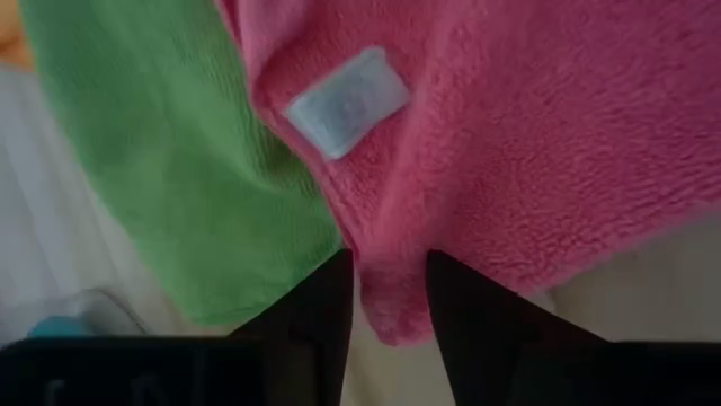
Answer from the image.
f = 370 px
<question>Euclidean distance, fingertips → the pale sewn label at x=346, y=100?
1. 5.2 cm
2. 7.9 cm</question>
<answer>1</answer>
